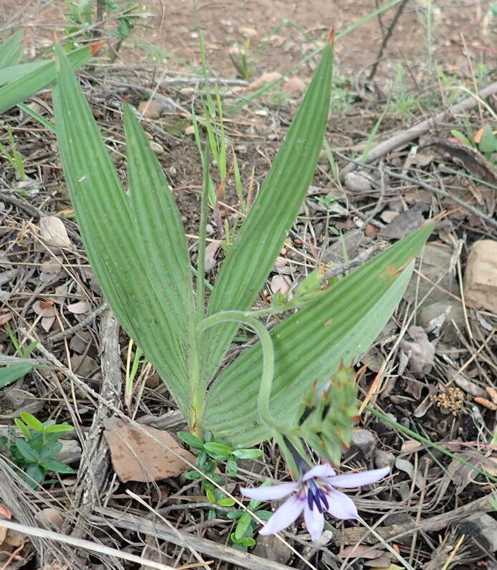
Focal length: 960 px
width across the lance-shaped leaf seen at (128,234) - 36 mm
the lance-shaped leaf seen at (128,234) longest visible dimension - 145 mm
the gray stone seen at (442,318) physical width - 21 mm
